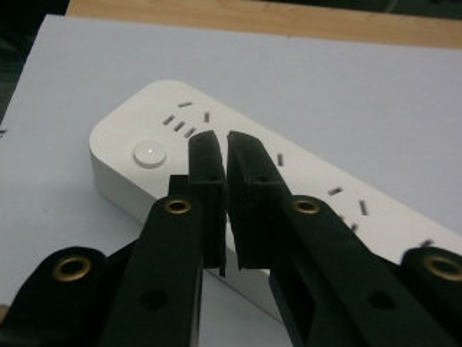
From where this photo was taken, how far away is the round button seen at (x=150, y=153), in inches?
5.5 inches.
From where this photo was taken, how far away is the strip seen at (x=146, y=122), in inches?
6.0 inches.
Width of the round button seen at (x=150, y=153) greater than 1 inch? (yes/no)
No.
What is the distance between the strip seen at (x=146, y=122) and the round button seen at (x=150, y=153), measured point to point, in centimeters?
2.1 centimeters.
